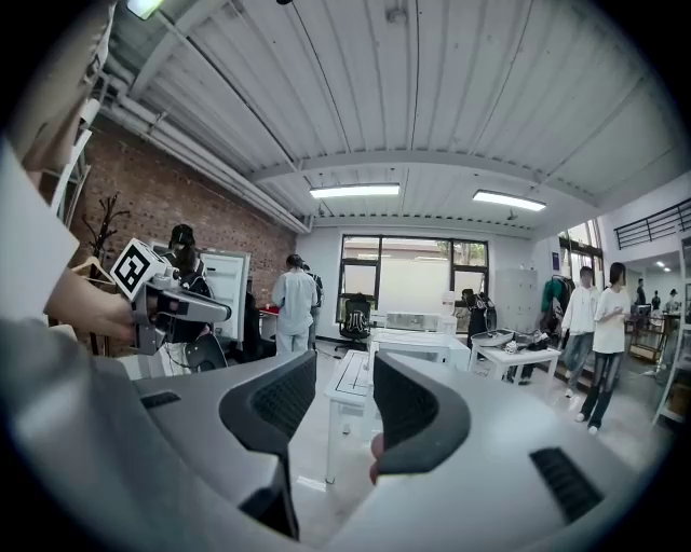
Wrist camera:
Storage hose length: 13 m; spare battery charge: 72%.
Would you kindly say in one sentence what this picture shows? It shows a fisheye view past a gripper's jaws into a workshop-like room where several people stand among white tables.
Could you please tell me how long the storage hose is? The storage hose is 13 m long.
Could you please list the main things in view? Gripper jaws, people, white tables, office chair, windows, ceiling lights, brick wall, coat rack, square marker
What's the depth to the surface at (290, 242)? 12.5 ft.
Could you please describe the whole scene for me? This is a wide, fisheye view of a bright indoor workspace with a white ribbed ceiling, a brick wall on the left and windows at the back. Several people are standing around the room near white tables. Two gripper jaws with dark, textured pads fill the foreground, and part of a hand and a device with a black-and-white square marker appear on the left.
